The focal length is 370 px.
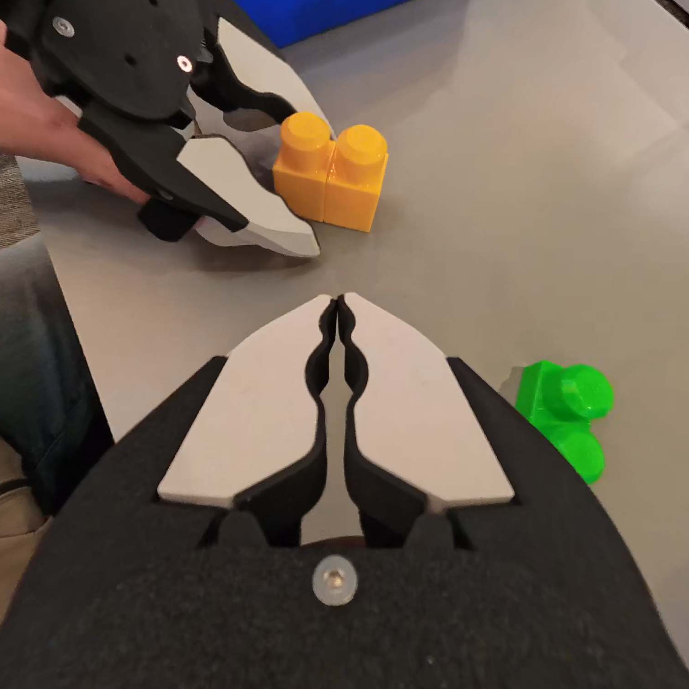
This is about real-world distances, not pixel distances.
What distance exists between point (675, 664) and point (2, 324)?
0.486m

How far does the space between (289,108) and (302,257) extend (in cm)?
8.2

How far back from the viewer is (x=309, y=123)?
0.190m

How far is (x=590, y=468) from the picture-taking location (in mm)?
171

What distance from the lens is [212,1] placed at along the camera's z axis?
0.532 ft

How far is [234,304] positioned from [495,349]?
16.0 cm

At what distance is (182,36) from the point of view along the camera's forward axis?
0.147 metres

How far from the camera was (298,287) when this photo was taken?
0.225 m

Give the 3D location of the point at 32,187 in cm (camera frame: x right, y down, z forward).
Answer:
(-19.9, -10.1, 22.5)

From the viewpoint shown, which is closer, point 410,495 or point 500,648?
point 500,648

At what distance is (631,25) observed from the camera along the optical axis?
33.8 centimetres

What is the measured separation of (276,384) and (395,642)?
0.053 m

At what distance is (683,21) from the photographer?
361 mm

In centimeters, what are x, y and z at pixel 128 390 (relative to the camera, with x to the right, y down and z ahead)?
(-11.6, 2.4, 19.7)

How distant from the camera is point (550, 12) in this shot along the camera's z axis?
333 mm

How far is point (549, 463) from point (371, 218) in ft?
0.613

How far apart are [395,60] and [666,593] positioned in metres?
0.394

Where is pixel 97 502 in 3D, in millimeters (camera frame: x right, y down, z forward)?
(-42, 26, 63)

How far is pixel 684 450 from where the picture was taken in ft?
0.721
